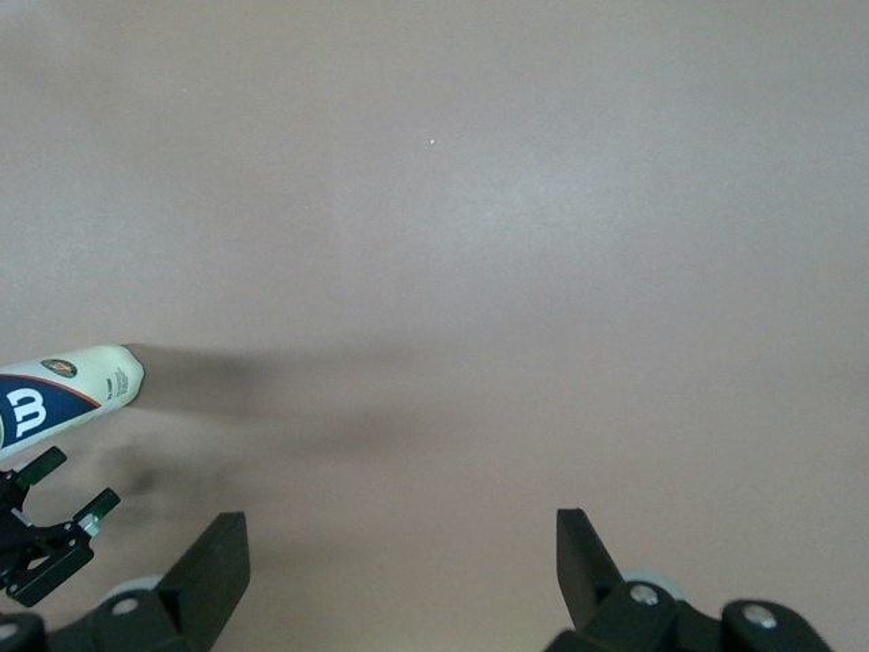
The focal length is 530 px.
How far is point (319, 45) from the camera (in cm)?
55.6
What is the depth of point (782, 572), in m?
0.621
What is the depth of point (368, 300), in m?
0.587
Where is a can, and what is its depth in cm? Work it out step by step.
Pixel: (56, 393)
Edges: (47, 357), (77, 424)
Apparent size = √((77 − 47)² + (424 − 357)²) = 73 px
Actual size ≈ 6.8 cm
Distance from the camera = focal length × actual size / apparent size = 530 × 6.8 / 73 = 49.4 cm
